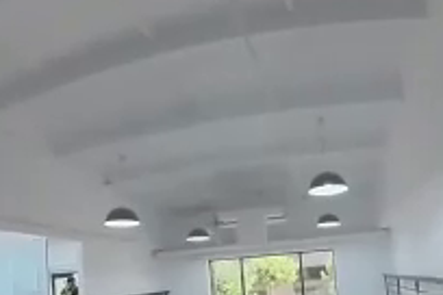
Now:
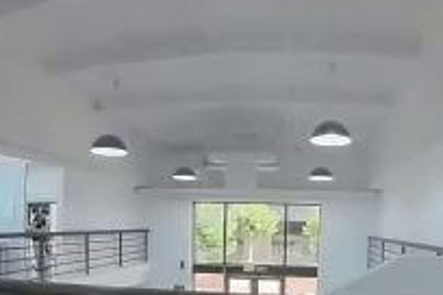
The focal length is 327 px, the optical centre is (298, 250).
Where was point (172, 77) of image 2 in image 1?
[174, 146]
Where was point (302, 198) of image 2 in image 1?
[314, 245]
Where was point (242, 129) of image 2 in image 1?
[246, 187]
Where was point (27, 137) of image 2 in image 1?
[44, 215]
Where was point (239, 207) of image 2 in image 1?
[256, 259]
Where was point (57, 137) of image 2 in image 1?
[72, 213]
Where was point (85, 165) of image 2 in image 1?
[102, 236]
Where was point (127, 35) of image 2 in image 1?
[126, 114]
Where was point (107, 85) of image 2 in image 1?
[115, 160]
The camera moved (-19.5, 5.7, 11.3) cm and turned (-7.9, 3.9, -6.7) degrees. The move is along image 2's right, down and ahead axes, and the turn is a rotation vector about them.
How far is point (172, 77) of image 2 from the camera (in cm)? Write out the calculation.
In image 1: (174, 146)
Lens distortion: too large to triangulate
Depth by eye ≈ 482.1 cm
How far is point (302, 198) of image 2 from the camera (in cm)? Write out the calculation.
In image 1: (314, 245)
Lens distortion: small
Corrected for the turn = (314, 245) rotated by (7.9, -3.9, 6.7) degrees = (295, 200)
Parallax in x = 295 − 302 = -7 px, too small to triangulate
Depth by eye ≈ 720.6 cm
